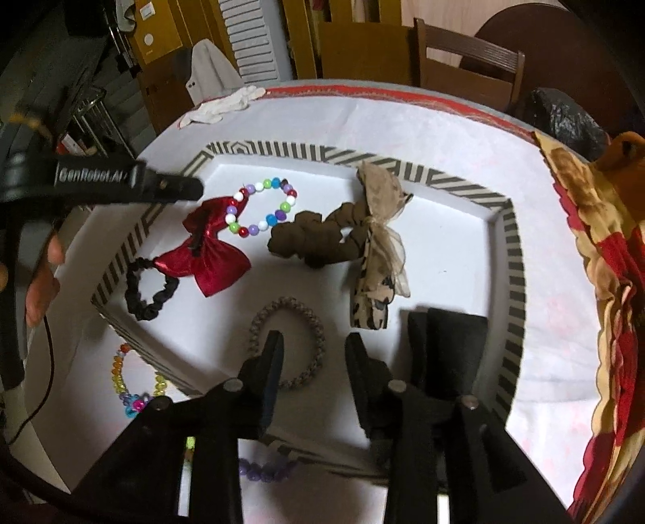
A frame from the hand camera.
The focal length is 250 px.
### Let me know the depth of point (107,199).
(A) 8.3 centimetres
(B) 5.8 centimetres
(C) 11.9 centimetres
A

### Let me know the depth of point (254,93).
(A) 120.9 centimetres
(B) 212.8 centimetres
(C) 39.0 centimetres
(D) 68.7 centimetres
C

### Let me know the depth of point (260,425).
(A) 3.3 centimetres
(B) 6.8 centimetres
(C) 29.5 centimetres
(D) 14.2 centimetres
B

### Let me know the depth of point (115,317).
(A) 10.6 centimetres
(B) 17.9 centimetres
B

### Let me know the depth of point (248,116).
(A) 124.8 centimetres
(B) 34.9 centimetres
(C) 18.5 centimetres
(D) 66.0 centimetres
B

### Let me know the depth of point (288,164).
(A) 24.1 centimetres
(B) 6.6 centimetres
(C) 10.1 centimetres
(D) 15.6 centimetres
A

